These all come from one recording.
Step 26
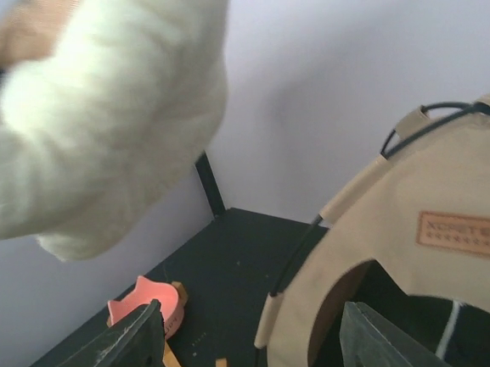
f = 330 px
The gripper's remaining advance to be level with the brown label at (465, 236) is 15 cm.
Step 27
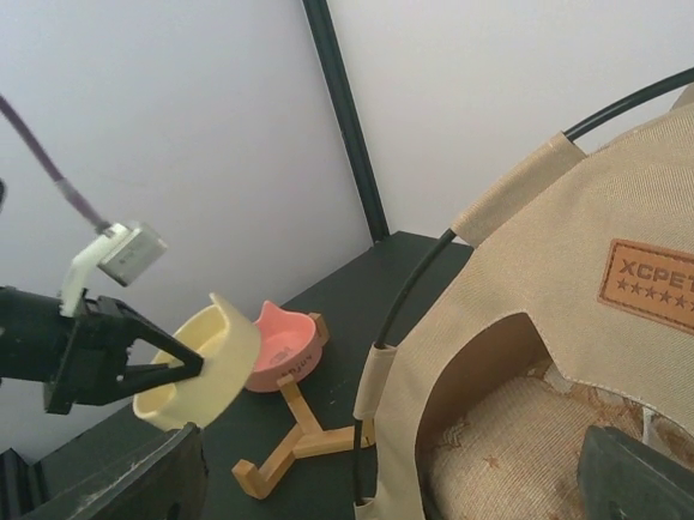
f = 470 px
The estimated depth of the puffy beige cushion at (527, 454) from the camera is 33 cm.
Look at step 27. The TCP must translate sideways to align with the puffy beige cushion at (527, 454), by 10 cm to the right.
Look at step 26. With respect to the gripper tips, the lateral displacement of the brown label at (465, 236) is 16 cm to the right.
